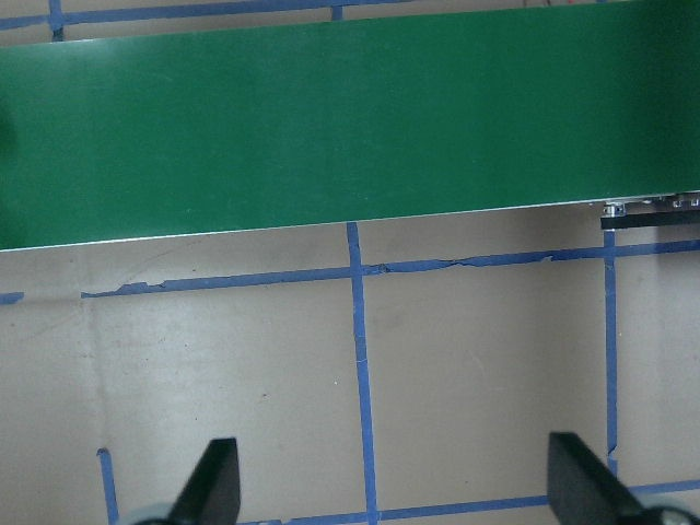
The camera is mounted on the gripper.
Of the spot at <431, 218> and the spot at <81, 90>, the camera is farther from the spot at <431, 218>.
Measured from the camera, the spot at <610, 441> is 495 mm away.
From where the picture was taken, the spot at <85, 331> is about 464 mm away.
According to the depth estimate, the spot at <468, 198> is 392 mm from the camera.
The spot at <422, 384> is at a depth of 481 mm.
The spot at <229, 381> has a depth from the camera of 474 mm.
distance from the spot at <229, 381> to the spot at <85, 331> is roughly 137 mm
